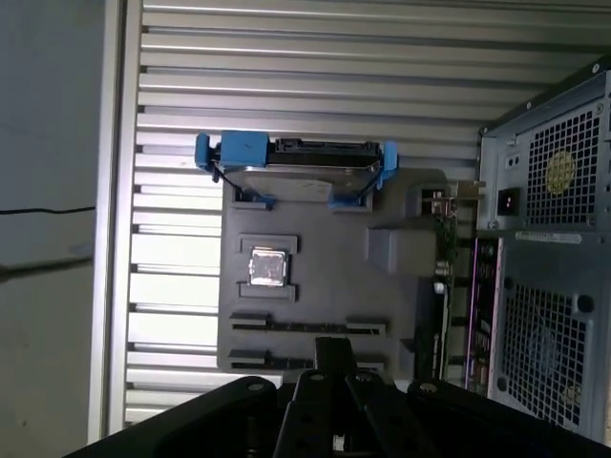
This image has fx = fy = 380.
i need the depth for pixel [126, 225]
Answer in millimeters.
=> 373 mm.
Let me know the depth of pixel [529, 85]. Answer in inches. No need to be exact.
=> Looks like 15 in.
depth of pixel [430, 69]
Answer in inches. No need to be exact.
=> About 15 in.
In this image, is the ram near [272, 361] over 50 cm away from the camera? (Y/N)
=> N
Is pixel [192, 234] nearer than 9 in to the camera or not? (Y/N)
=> N
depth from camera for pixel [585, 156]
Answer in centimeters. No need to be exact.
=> It's about 24 cm away.
